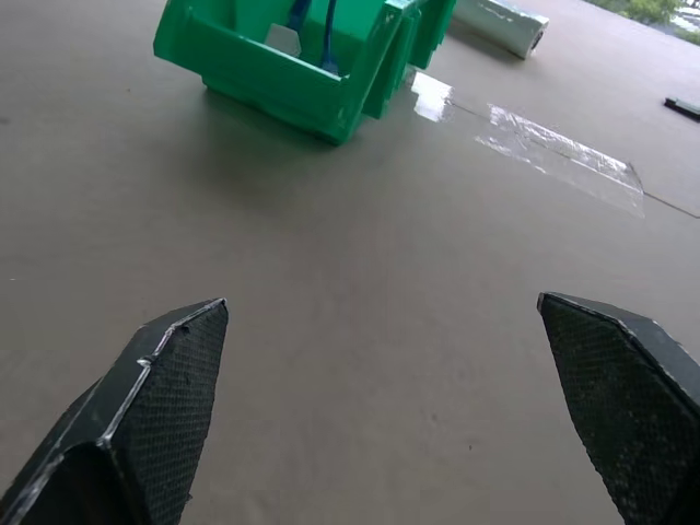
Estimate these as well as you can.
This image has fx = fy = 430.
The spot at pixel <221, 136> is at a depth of 246 millimeters.
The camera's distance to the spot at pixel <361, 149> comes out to 265 millimeters.
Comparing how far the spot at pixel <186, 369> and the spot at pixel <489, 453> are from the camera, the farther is the spot at pixel <489, 453>.
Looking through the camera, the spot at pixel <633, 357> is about 68 millimeters away.
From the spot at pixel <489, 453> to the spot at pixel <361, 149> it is 183 millimeters.
